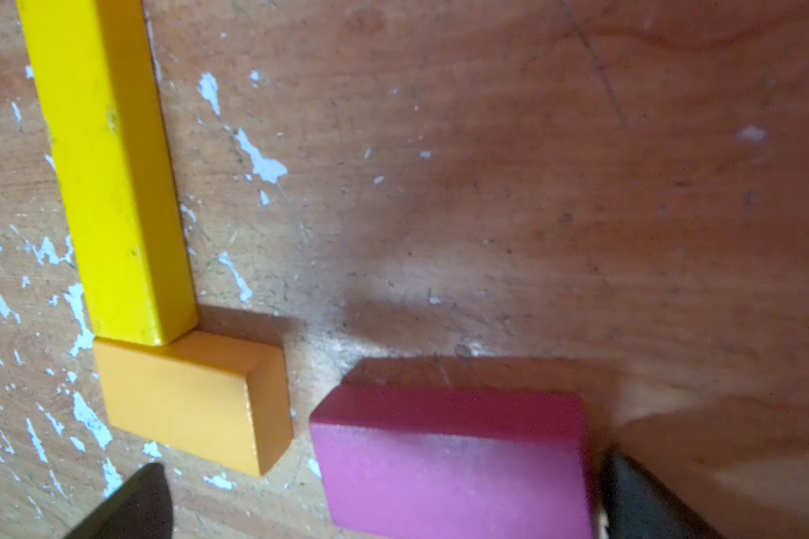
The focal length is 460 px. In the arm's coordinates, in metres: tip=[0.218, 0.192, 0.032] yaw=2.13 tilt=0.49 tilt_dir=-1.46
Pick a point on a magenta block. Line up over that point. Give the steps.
Magenta block: at (456, 477)
Spot straight below the gripper: (401, 468)
Gap right in the image ~ 0.011 m
Gap up in the image ~ 0.001 m
Image right, in the arm's axes = (cos(yaw), sin(yaw)) = (cos(2.13), sin(2.13)) = (-0.531, 0.848)
Image up, in the arm's axes = (-sin(yaw), cos(yaw)) = (-0.848, -0.531)
Move = gap right * image right + gap up * image up = 0.011 * (-0.531, 0.848) + 0.001 * (-0.848, -0.531) = (-0.007, 0.009) m
New position = tip + move = (0.218, 0.192) + (-0.007, 0.009) = (0.211, 0.201) m
Length of the move = sqrt((-0.007)**2 + 0.009**2) = 0.011 m
Already lined up (within 0.02 m)? 0.011 < 0.02, so yes
